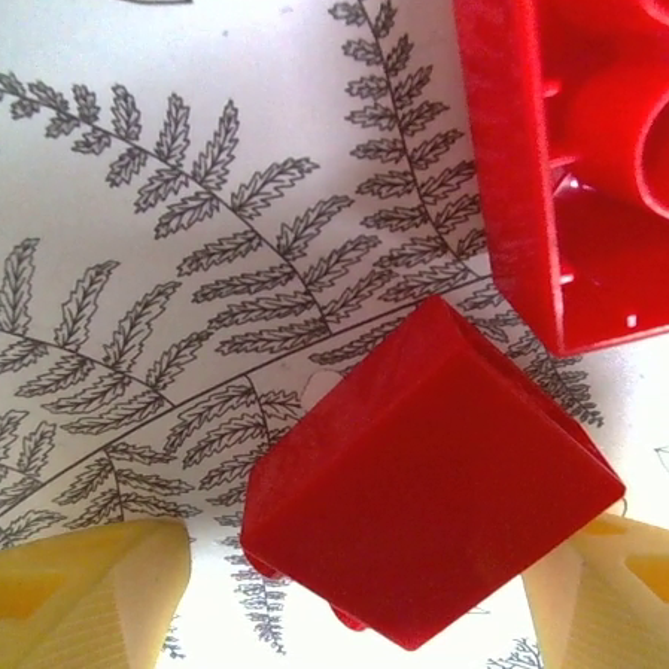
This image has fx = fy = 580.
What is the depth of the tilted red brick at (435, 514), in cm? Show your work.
Real span: about 3.4 cm
Endpoints: (322, 399), (504, 584)
Span in the image = sqrt((504 - 322)^2 + (584 - 399)^2) = 260 px
Distance = focal length * real span / span in the image = 580 * 3.4 / 260 = 7.6 cm
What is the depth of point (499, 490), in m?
0.070
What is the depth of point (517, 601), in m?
0.099
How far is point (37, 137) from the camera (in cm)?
6.7
